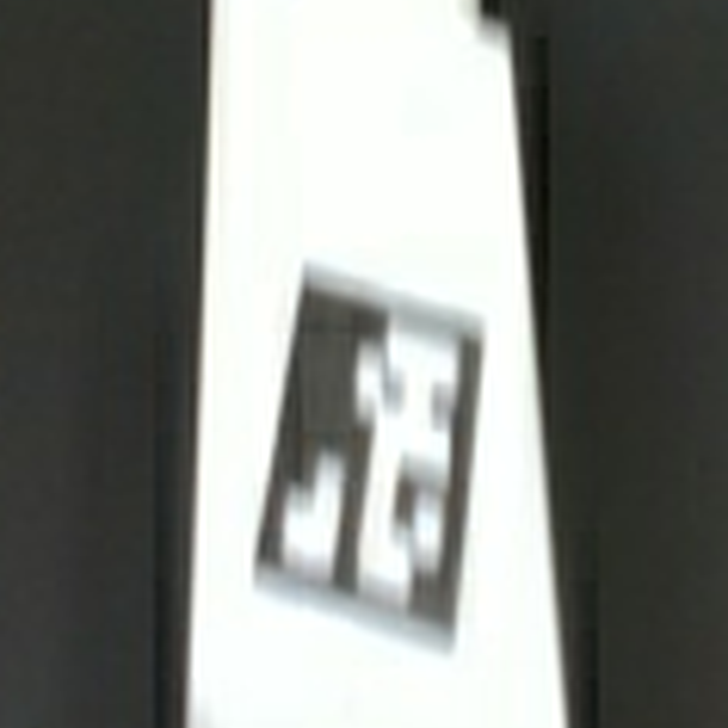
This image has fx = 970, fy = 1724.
Question: What's the depth of the surface at x=391, y=465 in this frame? Tell me briefly.
Answer: About 0.095 m.

Question: Which has the larger distance to the camera, the surface at x=675, y=9 or the surface at x=607, y=478? Tell me briefly.
Answer: The surface at x=675, y=9, it's more distant.

Question: Guess how far the surface at x=632, y=657 is from the lens. Tell me briefly.
Answer: Roughly 0.125 m.

Question: What's the camera's distance to the surface at x=52, y=163? Tell me briefly.
Answer: I'd estimate 0.151 m.

